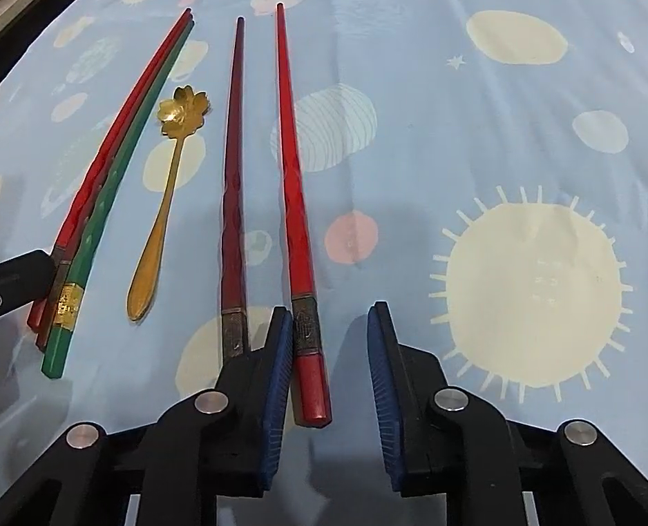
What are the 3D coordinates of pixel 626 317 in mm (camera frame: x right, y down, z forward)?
(94, 20, 109)

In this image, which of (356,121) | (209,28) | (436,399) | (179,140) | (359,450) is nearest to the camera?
(436,399)

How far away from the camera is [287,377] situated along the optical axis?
0.10m

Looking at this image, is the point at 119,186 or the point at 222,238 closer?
the point at 222,238

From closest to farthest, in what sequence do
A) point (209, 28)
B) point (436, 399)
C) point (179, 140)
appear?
point (436, 399) → point (179, 140) → point (209, 28)

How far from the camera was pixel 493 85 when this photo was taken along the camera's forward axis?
165 mm

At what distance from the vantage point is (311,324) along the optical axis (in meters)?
0.13

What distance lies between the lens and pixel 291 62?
7.89 inches

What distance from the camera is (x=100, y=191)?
7.11 inches

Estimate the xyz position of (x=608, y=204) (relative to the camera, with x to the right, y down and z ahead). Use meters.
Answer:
(0.101, -0.018, 0.127)

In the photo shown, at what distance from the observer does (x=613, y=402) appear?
9.9cm

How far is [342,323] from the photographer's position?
130mm

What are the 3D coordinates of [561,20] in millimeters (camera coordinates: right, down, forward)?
(131, -129, 180)

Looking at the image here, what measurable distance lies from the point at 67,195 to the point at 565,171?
22.8 centimetres

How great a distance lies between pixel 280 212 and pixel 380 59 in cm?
9.5

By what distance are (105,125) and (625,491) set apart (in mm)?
266

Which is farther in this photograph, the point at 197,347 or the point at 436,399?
the point at 197,347

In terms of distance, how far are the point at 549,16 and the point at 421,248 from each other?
166 millimetres

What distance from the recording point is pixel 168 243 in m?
0.16

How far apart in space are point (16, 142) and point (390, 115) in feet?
0.83

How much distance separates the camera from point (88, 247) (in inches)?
6.46

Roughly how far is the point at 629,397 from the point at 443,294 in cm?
6.8

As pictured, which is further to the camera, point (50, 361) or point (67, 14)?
point (67, 14)
